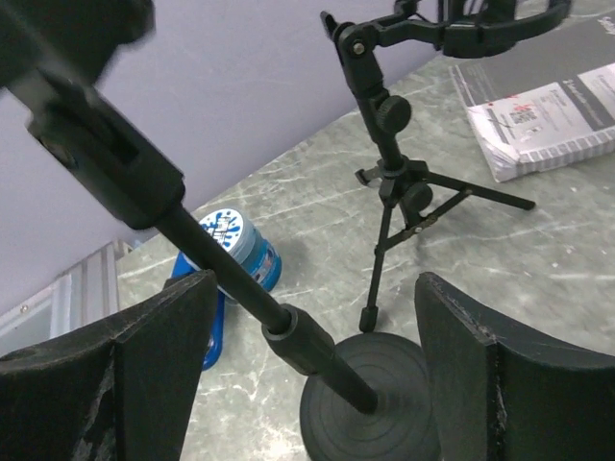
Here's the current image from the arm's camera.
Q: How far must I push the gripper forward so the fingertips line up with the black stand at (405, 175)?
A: 14.1 cm
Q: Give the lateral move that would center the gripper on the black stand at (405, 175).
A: 5.7 cm to the right
